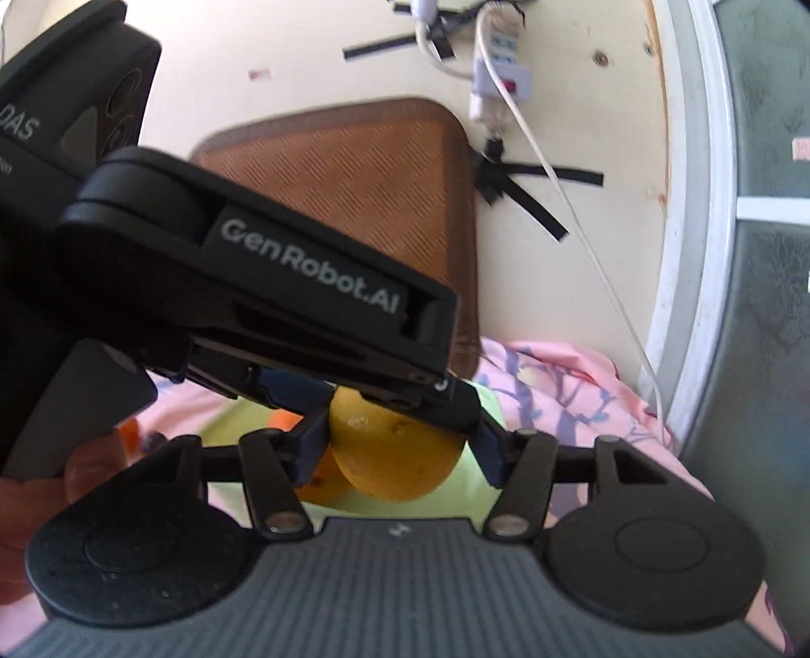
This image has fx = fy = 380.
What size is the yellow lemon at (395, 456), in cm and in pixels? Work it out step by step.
True span ≈ 4.3 cm
Endpoints: (330, 429), (446, 478)
Span in pixels = sqrt((446 - 330)^2 + (478 - 429)^2) = 126 px
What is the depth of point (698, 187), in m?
0.333
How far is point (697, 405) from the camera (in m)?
0.322
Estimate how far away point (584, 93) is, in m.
0.372
